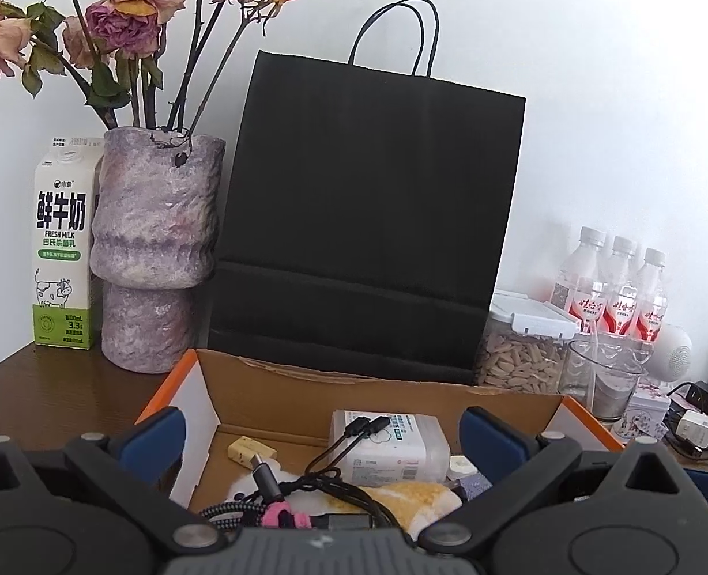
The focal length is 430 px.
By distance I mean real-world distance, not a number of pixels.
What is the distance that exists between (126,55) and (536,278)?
19.71 inches

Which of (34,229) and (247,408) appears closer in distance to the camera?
(247,408)

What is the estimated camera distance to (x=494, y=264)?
0.373 m

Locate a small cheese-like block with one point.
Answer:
(248, 447)

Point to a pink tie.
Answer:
[302,520]

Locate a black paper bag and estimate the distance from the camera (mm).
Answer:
(368, 230), 375 mm

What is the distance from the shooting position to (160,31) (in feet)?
0.894

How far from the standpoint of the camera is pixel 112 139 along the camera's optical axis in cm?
33.2

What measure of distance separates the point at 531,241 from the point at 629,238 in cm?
16.0

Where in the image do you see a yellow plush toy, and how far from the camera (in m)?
(414, 498), 0.214 m

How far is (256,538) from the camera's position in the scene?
55mm

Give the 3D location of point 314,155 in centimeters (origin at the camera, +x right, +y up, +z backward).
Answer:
(-3.3, 11.5, -36.1)

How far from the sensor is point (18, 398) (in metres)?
0.284

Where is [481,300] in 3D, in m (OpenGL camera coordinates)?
(0.117, -0.011, -0.382)

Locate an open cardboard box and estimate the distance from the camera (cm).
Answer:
(385, 391), 32.8 cm

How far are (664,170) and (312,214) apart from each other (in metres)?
0.504

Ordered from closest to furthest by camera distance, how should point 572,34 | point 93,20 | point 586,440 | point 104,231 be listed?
point 93,20, point 586,440, point 104,231, point 572,34

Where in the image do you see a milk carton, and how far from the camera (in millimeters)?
(62, 247), 372 millimeters

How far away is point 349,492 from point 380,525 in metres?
0.026

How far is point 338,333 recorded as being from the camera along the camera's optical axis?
1.282ft

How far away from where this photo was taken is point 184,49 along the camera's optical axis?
410 mm

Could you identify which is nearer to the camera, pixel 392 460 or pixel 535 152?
pixel 392 460

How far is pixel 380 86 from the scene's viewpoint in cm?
35.5
